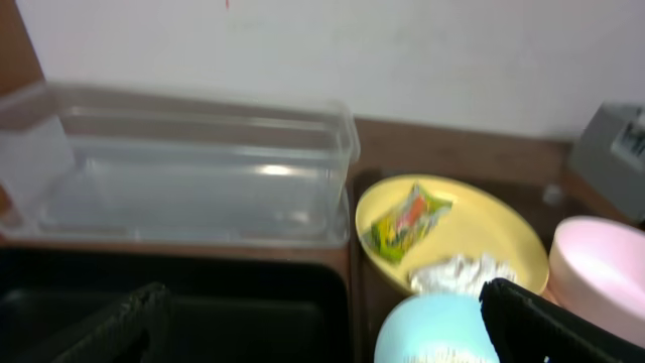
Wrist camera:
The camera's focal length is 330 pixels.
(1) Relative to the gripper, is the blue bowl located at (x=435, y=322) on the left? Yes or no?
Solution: no
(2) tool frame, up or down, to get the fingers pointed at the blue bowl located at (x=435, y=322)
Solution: In the gripper frame, pointing straight at the blue bowl located at (x=435, y=322) requires the gripper to move down.
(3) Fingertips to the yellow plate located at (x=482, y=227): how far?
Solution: The fingertips are 32.2cm from the yellow plate located at (x=482, y=227).
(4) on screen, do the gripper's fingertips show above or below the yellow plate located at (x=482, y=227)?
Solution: In the picture, the gripper's fingertips are below the yellow plate located at (x=482, y=227).
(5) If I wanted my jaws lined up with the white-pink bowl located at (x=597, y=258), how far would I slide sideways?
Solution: Maybe 26.6cm right.
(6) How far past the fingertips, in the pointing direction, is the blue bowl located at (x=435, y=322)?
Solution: The blue bowl located at (x=435, y=322) is 9.9cm ahead.
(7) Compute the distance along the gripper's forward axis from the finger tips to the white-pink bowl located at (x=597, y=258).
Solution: 18.1cm.
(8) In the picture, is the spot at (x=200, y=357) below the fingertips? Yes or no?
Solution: Yes.
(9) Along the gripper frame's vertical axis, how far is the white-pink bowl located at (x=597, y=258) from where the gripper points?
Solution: The gripper's vertical error to the white-pink bowl located at (x=597, y=258), expressed in its own frame, is 13.4cm down.
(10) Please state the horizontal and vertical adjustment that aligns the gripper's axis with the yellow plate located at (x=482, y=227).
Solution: Aligning the claw with the yellow plate located at (x=482, y=227) in the tool frame takes 17.6cm right and 13.4cm down.
